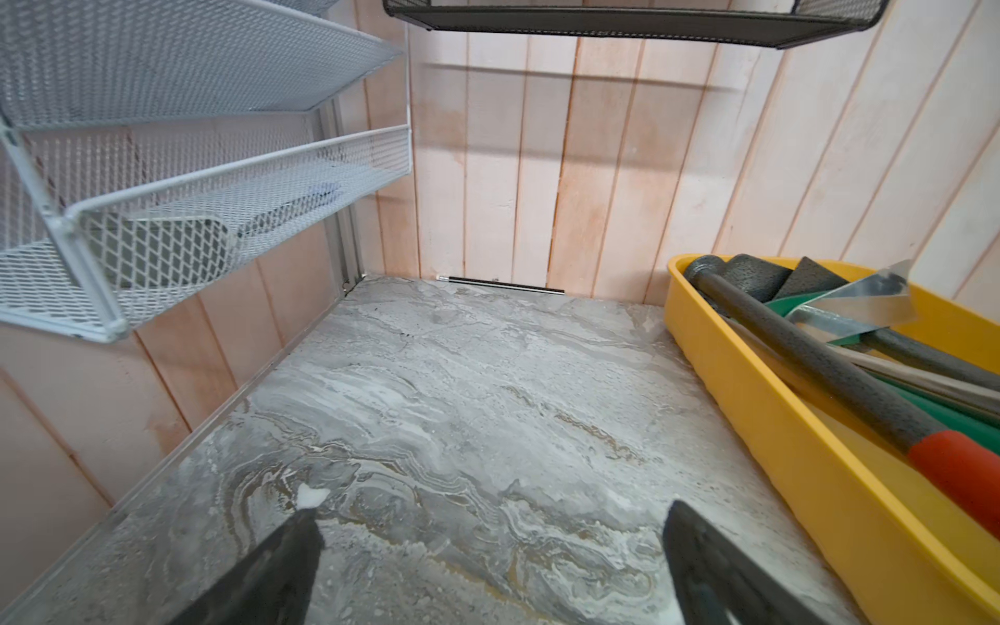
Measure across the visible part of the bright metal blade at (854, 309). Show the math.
Real size ≈ 5.1 cm
Endpoints: (845, 285), (863, 333)
Size in pixels = √((863 − 845)² + (333 − 285)²) = 51 px
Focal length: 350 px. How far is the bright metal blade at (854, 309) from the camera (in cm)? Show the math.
Distance = focal length × real size ÷ size in pixels = 350 × 5.1 ÷ 51 = 35.0 cm
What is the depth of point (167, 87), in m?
0.203
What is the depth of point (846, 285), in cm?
33.8
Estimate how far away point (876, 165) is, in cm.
37.6
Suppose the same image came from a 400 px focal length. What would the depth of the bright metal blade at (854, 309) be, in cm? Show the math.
Distance = focal length × real size ÷ size in pixels = 400 × 5.1 ÷ 51 = 40.0 cm
